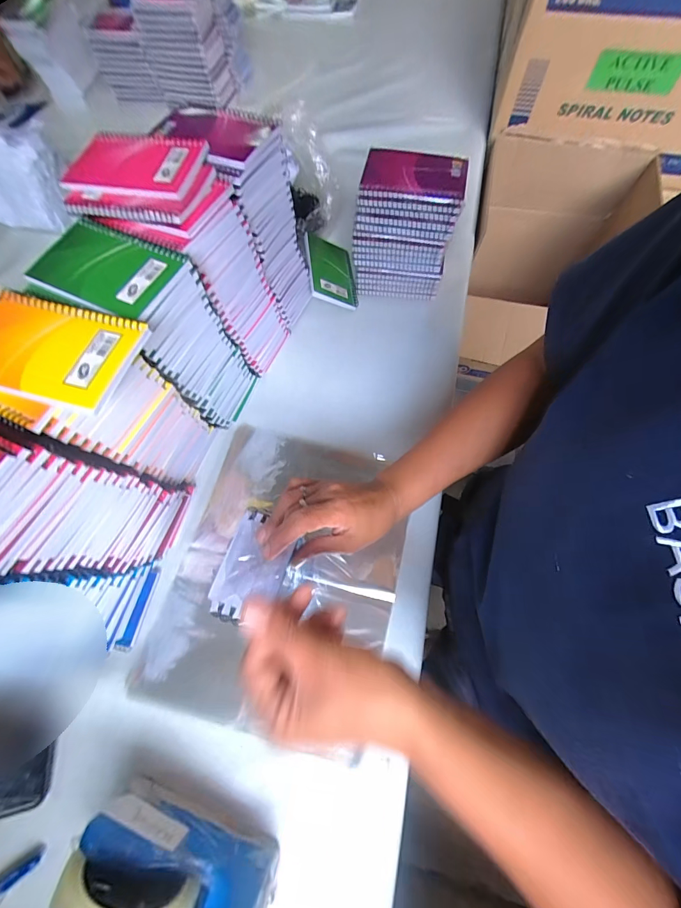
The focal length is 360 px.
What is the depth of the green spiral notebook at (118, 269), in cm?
32.2
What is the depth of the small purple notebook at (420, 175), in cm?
44.9
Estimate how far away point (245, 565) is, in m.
0.307
